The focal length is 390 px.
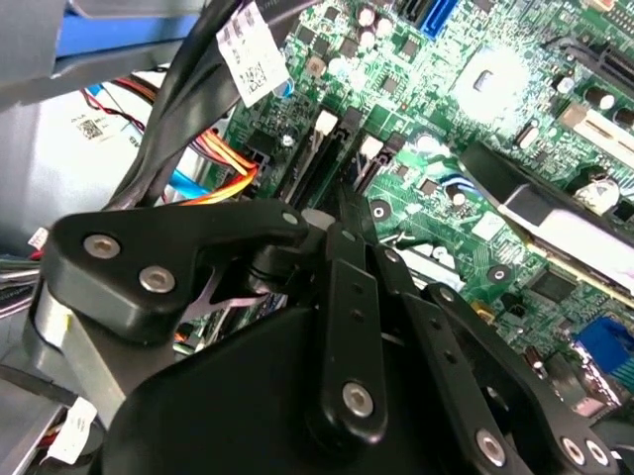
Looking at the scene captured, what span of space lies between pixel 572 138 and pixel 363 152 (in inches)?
3.66

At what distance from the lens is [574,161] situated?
0.571ft

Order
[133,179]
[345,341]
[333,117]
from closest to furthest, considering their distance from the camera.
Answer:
[345,341]
[133,179]
[333,117]

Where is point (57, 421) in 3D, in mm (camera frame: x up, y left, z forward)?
(-81, 112, 168)

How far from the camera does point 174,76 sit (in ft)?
0.34

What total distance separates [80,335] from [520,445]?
0.312 ft

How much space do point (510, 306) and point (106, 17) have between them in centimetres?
21.9

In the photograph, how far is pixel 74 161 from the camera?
0.20 meters

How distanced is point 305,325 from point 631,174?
17.6cm

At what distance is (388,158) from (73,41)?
4.72 inches

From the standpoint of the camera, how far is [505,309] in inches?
8.54

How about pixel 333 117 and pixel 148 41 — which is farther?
pixel 333 117

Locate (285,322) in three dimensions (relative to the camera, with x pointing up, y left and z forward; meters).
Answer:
(-0.019, 0.006, 0.084)

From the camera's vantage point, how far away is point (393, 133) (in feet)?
0.51

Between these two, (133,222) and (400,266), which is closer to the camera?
(133,222)

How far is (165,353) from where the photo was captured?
0.244 ft

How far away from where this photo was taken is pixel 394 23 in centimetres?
14.8

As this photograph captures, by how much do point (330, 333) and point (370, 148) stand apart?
3.89 inches

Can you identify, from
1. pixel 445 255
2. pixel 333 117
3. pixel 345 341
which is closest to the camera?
pixel 345 341

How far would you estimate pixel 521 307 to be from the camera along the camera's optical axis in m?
0.21

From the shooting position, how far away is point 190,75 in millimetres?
102

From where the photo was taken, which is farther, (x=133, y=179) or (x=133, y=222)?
(x=133, y=179)

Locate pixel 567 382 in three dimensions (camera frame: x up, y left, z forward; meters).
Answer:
(-0.085, -0.144, 0.222)
